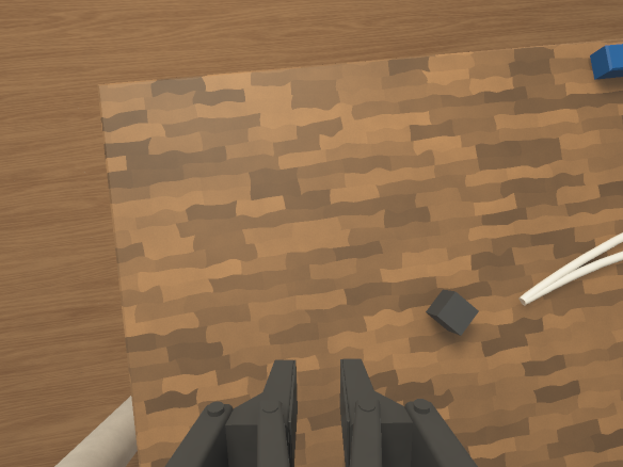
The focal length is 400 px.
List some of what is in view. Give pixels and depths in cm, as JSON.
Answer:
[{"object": "block", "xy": [452, 311], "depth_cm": 26.1}]

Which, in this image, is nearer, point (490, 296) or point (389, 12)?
point (490, 296)

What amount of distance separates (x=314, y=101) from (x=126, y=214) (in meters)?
0.150

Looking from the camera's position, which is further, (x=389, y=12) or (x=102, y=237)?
(x=389, y=12)

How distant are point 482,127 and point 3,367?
1.168 meters

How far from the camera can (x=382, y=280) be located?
0.279m

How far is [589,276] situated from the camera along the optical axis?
0.964ft

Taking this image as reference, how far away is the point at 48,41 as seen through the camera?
103.4 cm

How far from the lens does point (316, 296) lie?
0.274 metres

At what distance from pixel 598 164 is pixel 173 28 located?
108.3 cm

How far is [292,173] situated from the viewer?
0.915 feet

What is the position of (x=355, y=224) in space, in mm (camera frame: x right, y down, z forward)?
(31, -6, 280)

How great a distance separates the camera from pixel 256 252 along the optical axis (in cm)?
27.3

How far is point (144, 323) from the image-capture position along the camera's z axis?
0.862 feet

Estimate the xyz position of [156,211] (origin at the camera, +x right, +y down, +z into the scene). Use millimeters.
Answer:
(-104, -15, 268)

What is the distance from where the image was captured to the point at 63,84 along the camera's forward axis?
102.9 cm

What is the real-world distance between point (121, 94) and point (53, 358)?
3.128 feet

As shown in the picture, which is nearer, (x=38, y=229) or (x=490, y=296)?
(x=490, y=296)
